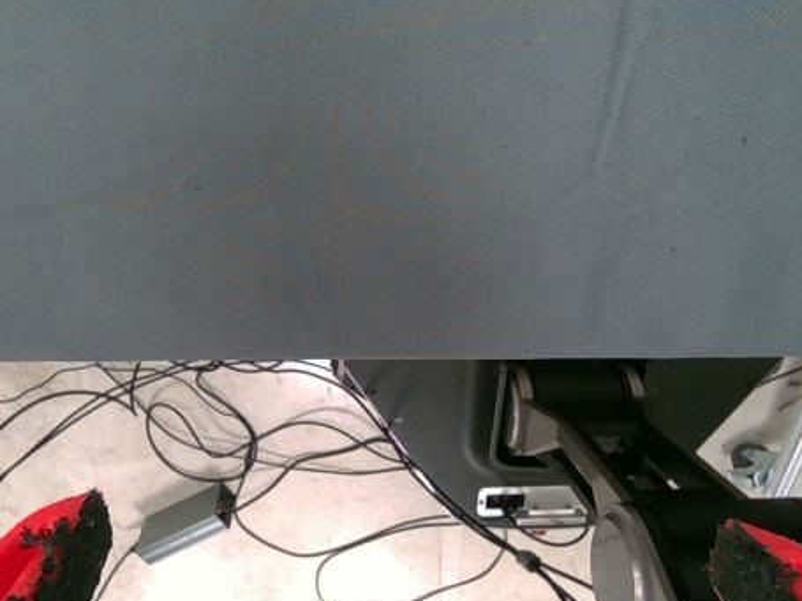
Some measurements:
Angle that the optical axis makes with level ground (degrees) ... 63°
